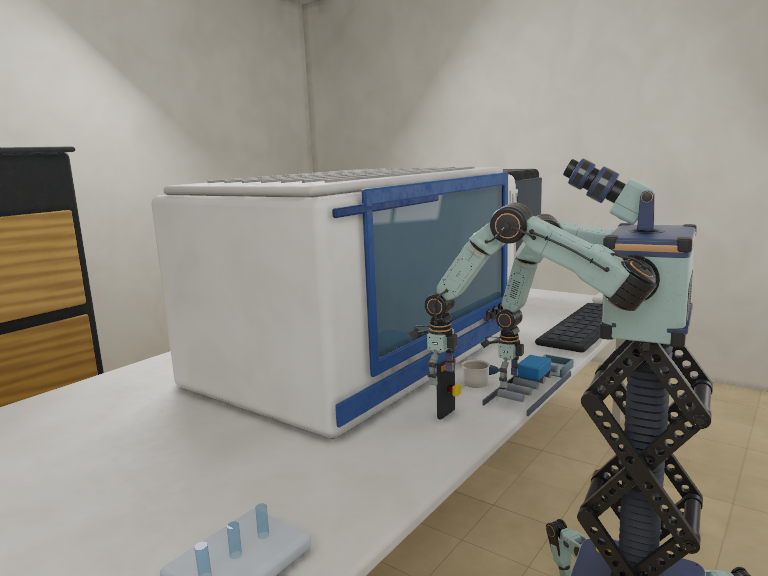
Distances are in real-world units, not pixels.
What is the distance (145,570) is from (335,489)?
494 mm

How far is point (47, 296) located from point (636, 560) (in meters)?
2.486

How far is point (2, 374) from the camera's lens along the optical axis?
2.415 meters

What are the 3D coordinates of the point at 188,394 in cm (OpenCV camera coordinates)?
(-75.8, 41.3, 224.6)

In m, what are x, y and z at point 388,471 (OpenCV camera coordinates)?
(0.013, 0.521, 1.645)

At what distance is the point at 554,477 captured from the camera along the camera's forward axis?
2.911 m

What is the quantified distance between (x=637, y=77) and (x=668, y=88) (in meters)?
0.214

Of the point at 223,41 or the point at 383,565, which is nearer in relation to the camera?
the point at 383,565

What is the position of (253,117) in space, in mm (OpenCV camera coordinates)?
(-1147, -1498, 5092)

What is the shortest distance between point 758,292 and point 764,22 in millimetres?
1625

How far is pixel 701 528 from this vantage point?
2483 mm

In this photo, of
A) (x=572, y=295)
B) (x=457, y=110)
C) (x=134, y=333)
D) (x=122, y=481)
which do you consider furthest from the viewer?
(x=457, y=110)

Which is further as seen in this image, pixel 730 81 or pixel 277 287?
pixel 730 81

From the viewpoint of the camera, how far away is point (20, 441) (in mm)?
1917

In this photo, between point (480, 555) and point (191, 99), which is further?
point (191, 99)

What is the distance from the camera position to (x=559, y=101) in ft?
13.779

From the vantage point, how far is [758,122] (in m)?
3.524

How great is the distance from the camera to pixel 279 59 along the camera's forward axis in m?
5.262

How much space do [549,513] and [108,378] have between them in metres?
2.026

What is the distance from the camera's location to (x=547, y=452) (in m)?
3.151

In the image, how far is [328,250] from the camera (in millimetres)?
1703

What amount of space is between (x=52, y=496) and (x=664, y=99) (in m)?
3.961

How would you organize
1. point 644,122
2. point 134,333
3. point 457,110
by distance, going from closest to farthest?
point 644,122
point 134,333
point 457,110
